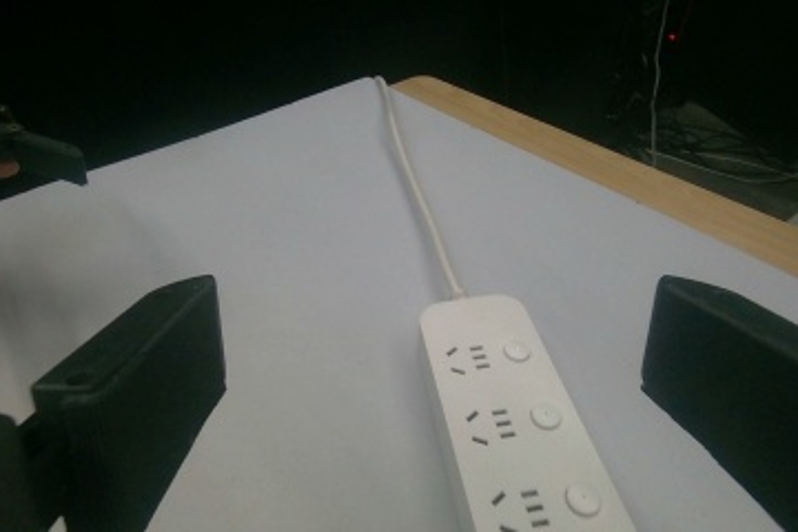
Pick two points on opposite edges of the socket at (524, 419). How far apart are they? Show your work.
Physical size ~ 6.9 cm
Opposite edges: (441, 440), (573, 407)
Size in pixels = sqrt((573 - 441)**2 + (440 - 407)**2) = 136 px
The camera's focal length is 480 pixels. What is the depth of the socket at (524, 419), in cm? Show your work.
Depth = focal length * physical size / size in pixels = 480 * 6.9 / 136 = 24.4 cm
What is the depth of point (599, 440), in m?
0.27
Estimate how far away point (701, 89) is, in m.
1.82
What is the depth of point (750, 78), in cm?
167.3
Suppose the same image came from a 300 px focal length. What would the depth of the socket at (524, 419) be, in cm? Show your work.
Depth = focal length * physical size / size in pixels = 300 * 6.9 / 136 = 15.2 cm
